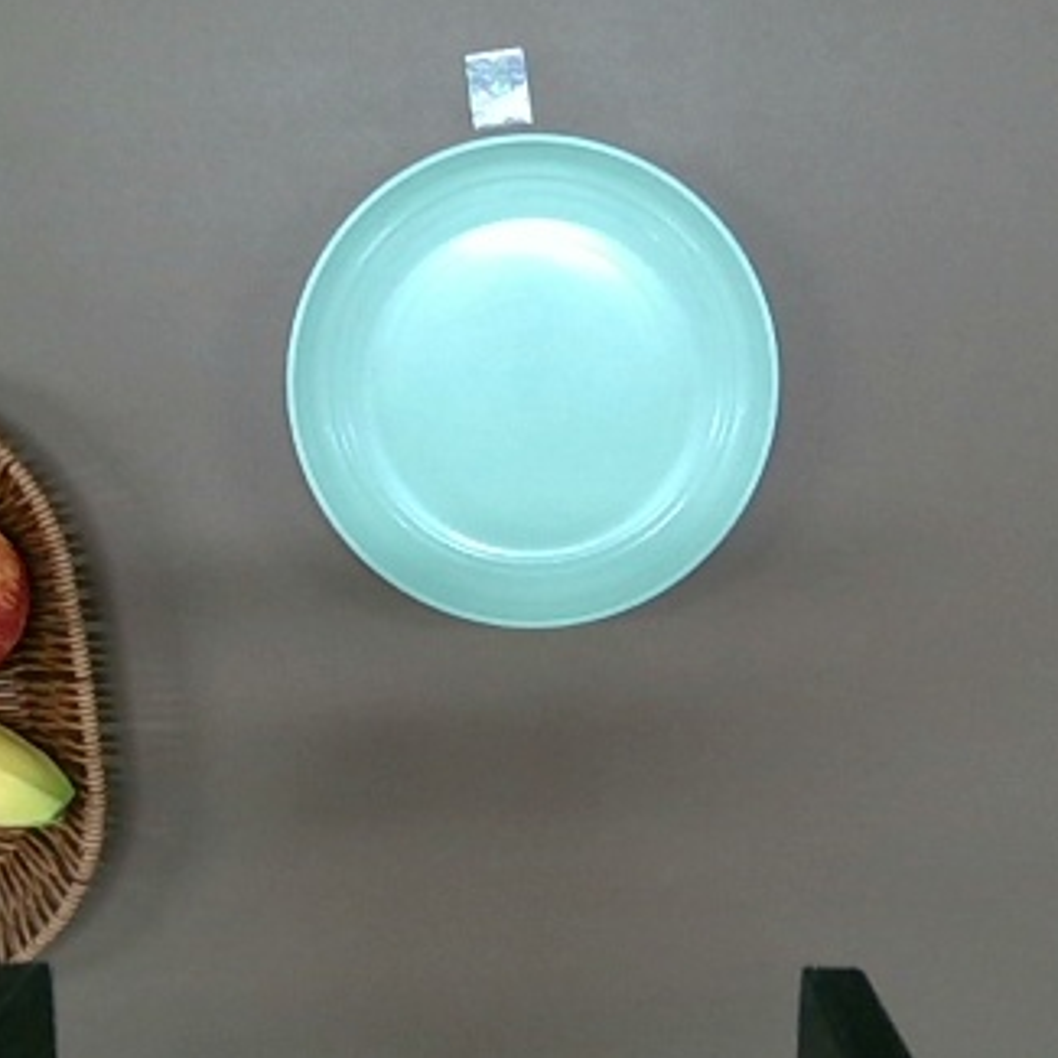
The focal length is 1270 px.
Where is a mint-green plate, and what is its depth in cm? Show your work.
Location: (535, 340)
Endpoints: (532, 135), (532, 626)
Size in the image = 626 − 135 = 491 px
Actual size ≈ 19.8 cm
Distance = focal length × actual size / size in the image = 1270 × 19.8 / 491 = 51.2 cm
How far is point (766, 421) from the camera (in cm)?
51.0
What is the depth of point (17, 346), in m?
0.529
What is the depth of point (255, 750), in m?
0.558
